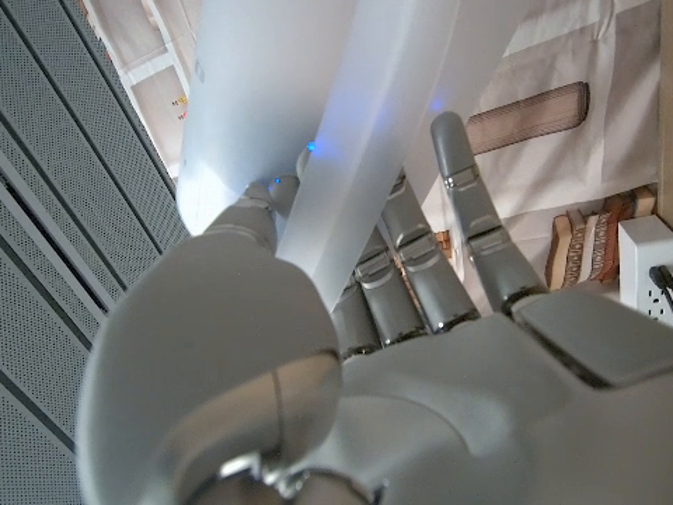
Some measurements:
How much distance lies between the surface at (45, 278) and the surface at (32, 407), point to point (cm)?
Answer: Roughly 36.3cm.
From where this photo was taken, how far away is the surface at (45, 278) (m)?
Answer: Looks like 1.075m.
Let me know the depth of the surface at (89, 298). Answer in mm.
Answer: About 1149mm.
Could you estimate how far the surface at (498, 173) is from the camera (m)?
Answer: Looks like 0.461m.
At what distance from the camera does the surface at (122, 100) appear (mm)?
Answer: 1377mm.
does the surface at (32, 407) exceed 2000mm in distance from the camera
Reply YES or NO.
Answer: NO
